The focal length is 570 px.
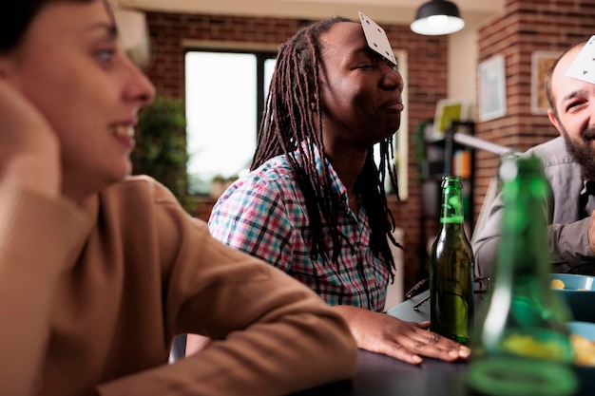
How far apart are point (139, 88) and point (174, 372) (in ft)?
1.01

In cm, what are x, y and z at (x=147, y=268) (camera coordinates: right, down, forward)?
(-19, 9, 71)

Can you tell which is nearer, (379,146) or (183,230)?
(183,230)

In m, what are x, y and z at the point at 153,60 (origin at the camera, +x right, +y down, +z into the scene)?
(-1.41, -1.35, 5.54)

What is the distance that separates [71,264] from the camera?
2.18ft

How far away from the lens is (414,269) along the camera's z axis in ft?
19.4

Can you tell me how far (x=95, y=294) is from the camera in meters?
0.67

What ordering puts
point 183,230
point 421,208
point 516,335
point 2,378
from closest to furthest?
point 516,335 < point 2,378 < point 183,230 < point 421,208

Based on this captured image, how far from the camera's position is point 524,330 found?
0.39 m

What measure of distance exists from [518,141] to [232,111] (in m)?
2.78

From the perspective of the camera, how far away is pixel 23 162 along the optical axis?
507 millimetres

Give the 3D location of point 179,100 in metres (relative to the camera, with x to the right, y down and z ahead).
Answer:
(-1.15, -0.95, 5.50)

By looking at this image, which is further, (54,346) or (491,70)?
(491,70)

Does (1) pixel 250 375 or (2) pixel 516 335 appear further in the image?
(1) pixel 250 375

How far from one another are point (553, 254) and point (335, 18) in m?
0.80

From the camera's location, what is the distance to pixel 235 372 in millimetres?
583

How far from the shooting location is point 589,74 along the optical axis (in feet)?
4.71

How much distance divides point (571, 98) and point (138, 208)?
142cm

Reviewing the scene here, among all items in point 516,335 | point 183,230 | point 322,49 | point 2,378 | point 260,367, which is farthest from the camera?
point 322,49

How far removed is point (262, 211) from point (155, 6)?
4.29 meters

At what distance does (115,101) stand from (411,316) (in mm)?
719

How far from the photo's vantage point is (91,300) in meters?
0.67

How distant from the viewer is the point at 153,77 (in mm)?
5547
